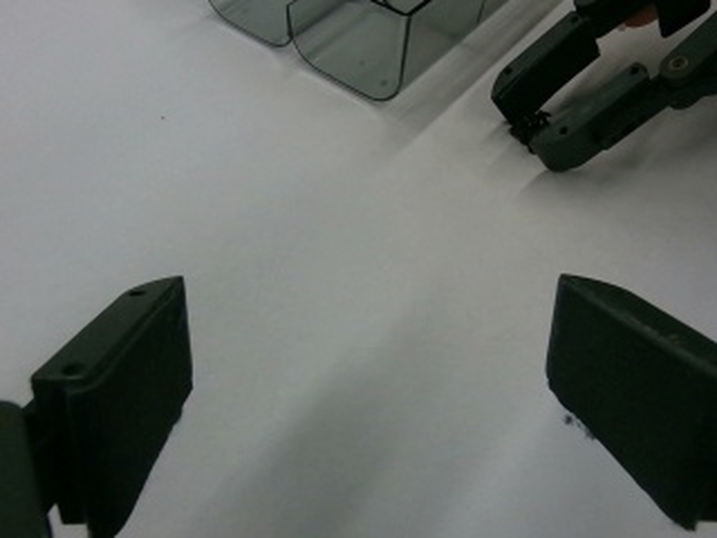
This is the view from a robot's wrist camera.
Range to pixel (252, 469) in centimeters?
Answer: 13.3 cm
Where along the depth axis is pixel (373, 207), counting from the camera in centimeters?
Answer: 18.3 cm
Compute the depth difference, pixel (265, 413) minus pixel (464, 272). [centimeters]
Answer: -2.8 cm
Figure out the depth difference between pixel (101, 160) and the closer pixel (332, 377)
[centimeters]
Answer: 4.4 cm
